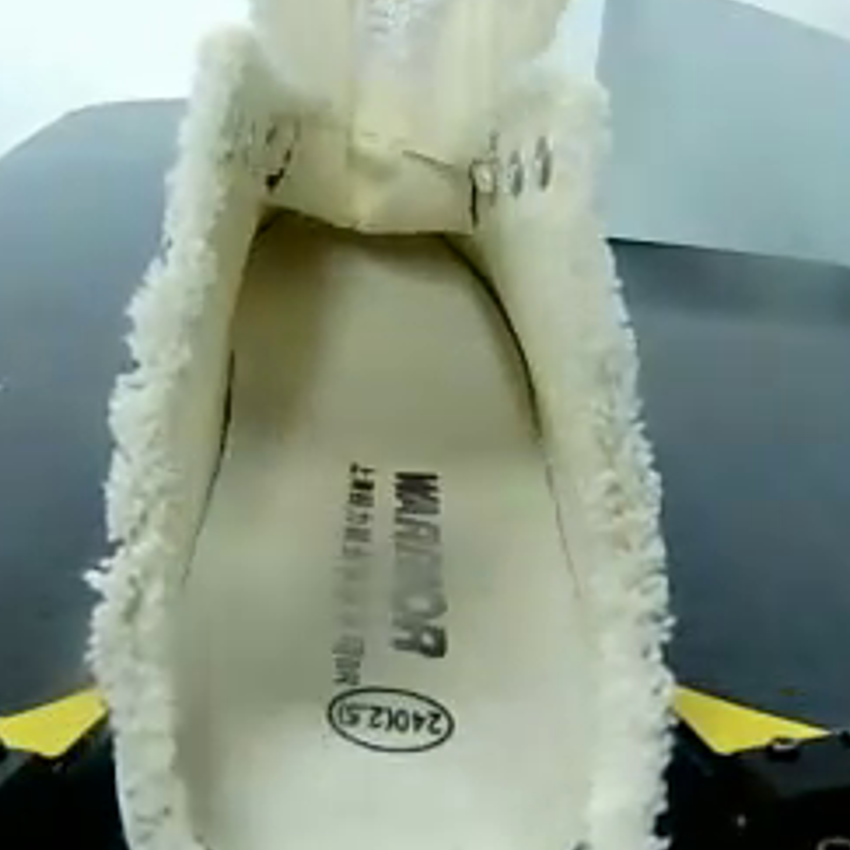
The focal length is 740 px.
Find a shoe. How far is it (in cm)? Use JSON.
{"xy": [383, 582], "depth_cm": 11.3}
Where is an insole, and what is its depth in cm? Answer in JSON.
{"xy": [383, 697], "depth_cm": 9.5}
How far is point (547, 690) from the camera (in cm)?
9.6
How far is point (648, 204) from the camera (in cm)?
35.8
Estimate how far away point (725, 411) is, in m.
0.23
